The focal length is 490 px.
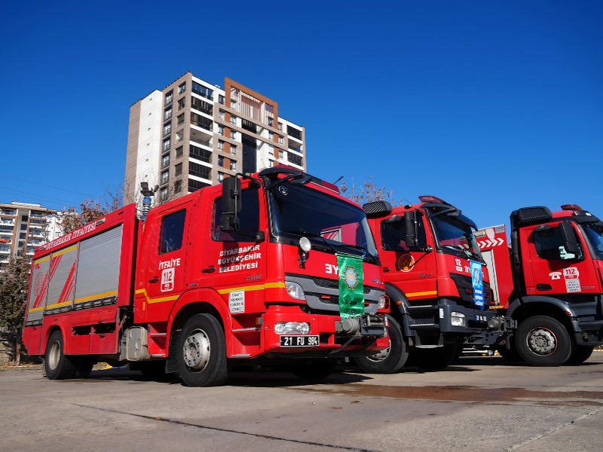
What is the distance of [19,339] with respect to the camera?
71.1 ft

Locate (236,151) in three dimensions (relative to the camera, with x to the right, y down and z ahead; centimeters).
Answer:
(-815, -938, 6134)

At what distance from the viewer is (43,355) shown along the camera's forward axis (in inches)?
394

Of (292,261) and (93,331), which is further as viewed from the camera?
(93,331)

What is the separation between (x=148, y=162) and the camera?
5653cm

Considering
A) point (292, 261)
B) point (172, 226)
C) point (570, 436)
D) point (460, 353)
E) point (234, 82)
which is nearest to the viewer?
point (570, 436)

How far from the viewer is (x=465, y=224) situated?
9.07 meters

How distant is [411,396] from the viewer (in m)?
4.96

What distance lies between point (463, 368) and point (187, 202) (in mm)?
6506

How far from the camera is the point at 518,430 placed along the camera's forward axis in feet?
10.1

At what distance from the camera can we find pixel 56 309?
9.72 m

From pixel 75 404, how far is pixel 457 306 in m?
5.61

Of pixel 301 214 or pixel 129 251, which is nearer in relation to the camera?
pixel 301 214

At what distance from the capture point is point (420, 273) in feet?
26.3

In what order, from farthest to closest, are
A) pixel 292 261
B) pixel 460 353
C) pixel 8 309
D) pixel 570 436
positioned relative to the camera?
pixel 8 309
pixel 460 353
pixel 292 261
pixel 570 436

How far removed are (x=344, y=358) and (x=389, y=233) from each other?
9.29ft

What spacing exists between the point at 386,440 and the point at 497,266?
7.90m

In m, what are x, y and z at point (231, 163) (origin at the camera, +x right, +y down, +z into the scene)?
(-8.60, -7.67, 60.50)

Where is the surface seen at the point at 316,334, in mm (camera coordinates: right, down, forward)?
(170, 1248, 5660)

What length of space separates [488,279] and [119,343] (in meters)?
6.52

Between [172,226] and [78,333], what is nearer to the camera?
[172,226]

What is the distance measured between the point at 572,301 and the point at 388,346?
14.4ft

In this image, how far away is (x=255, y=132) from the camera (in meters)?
64.6
